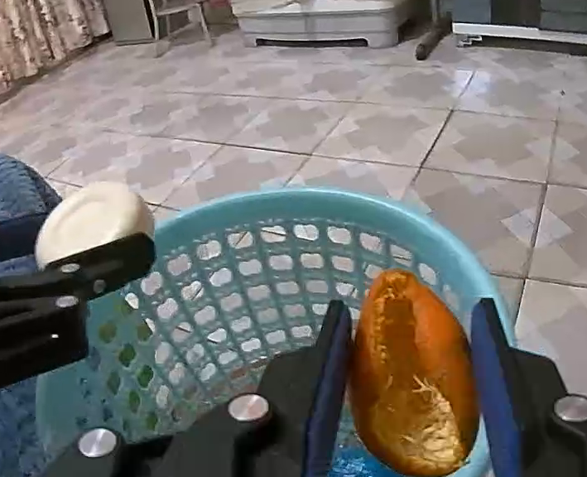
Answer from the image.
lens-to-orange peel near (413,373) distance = 0.110m
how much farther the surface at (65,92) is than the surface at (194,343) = 1.931m
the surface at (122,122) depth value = 1.822m
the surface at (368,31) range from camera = 1.841m
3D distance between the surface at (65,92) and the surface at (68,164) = 0.864m
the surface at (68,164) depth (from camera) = 1.663m
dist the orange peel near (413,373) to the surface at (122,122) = 1.896m
